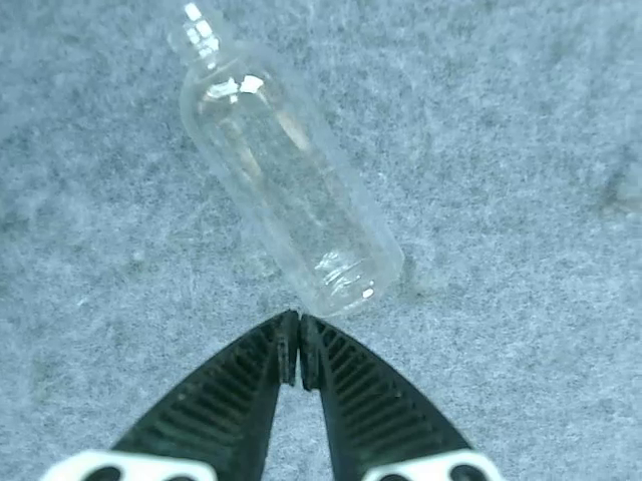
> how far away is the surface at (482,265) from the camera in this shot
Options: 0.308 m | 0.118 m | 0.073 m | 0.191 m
0.191 m
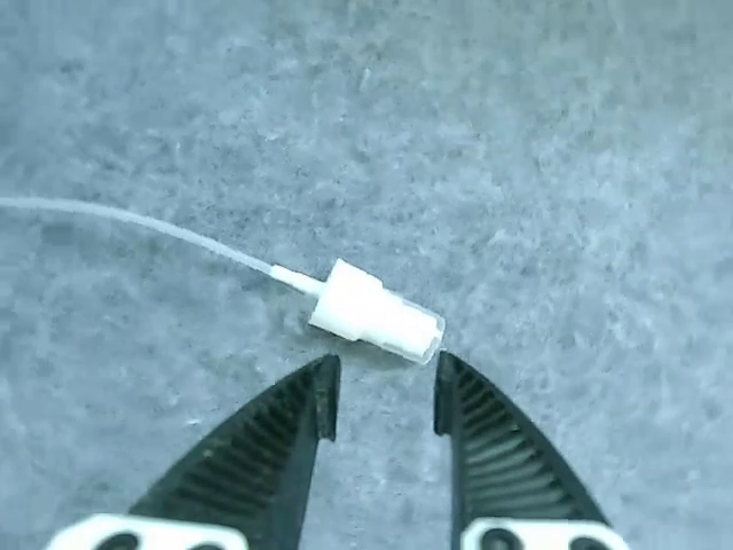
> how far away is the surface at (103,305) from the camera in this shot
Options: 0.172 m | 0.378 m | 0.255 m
0.172 m
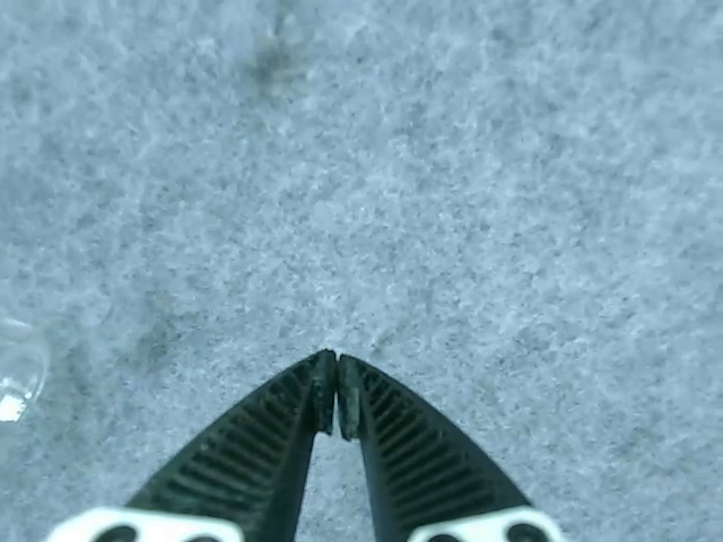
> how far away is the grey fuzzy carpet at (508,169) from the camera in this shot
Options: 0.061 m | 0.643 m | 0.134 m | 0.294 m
0.134 m
